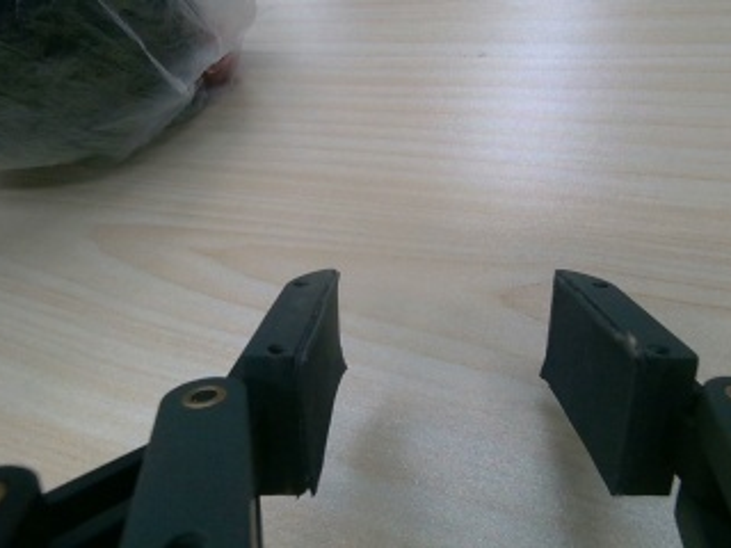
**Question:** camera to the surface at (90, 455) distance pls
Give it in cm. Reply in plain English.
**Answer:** It's 13.1 centimetres away.

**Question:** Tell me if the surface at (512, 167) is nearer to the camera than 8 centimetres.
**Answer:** no

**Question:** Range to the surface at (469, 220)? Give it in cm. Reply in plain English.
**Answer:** About 15.1 centimetres from the camera.

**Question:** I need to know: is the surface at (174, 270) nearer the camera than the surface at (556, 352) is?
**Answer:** no

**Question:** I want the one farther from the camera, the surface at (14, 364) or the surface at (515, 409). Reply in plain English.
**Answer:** The surface at (14, 364).

